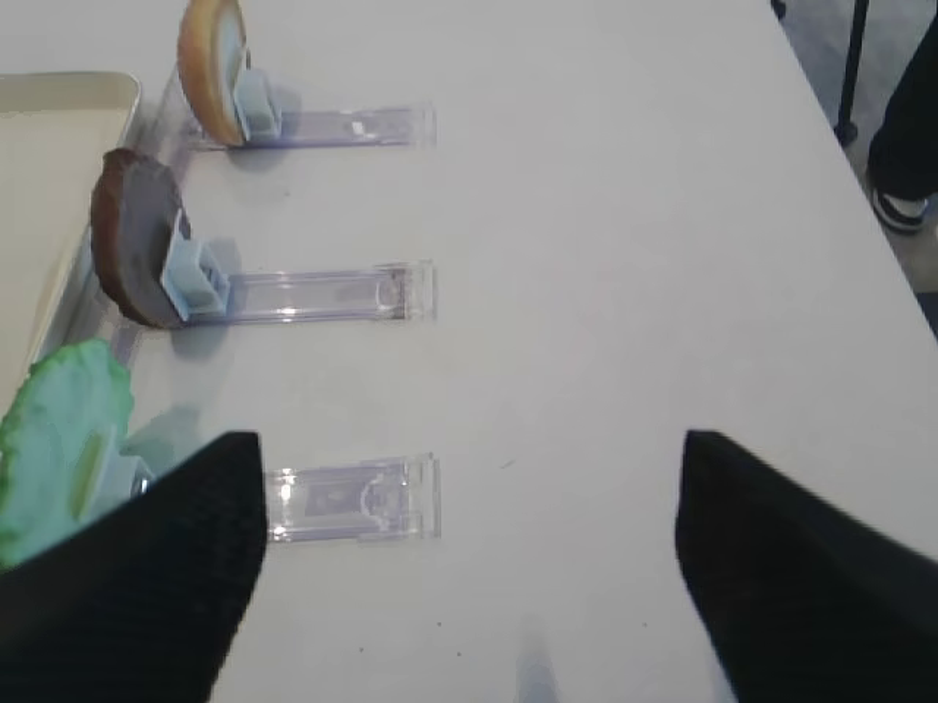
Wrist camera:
| the loose lettuce at [59, 441] left/right of gripper | Left. |
| the meat patty at [134, 236] left-right offset from the jaws | Left 160 mm. |
| the meat patty at [134, 236] offset from the fingertips along pointing direction | 233 mm. |
